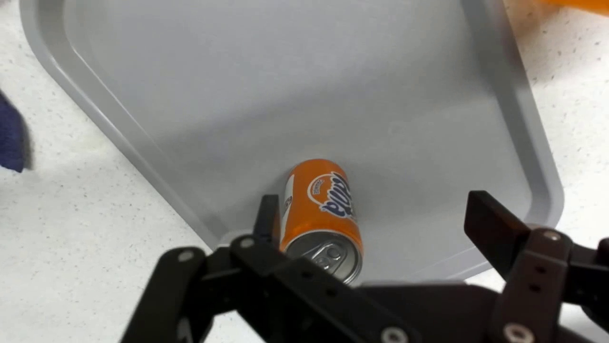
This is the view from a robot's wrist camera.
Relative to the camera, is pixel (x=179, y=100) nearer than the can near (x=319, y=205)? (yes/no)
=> No
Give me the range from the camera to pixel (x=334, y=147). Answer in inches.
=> Roughly 11.9 in from the viewpoint.
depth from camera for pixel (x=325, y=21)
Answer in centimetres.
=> Somewhere near 25.8 cm.
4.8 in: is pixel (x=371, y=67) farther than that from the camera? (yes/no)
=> Yes
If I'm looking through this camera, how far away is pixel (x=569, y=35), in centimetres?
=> Around 26.6 cm.
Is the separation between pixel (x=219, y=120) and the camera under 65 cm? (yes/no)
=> Yes
